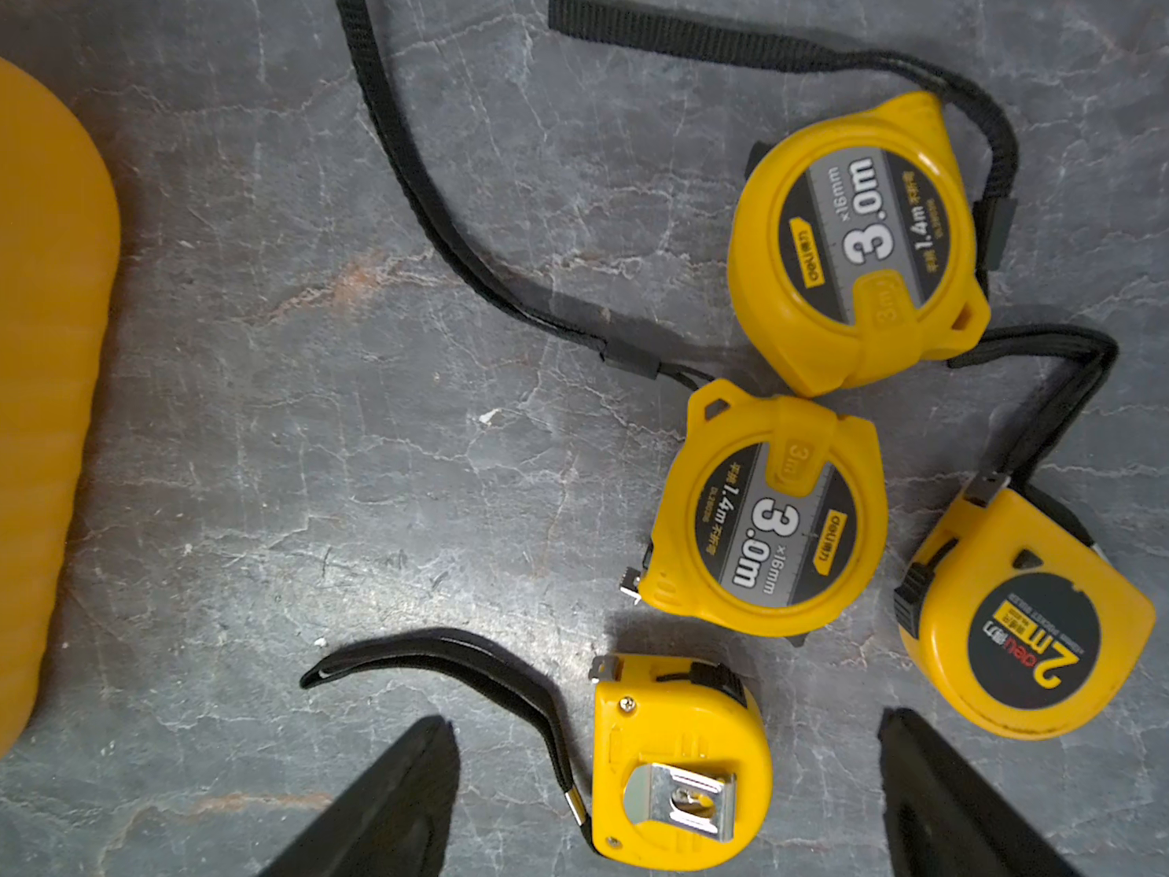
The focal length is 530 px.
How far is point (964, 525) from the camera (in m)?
0.147
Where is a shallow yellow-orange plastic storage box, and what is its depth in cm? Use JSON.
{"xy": [37, 351], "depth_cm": 15.0}
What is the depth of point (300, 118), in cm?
15.7
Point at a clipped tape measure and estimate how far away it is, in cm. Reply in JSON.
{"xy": [770, 525], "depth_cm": 13.6}
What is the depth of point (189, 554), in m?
0.177
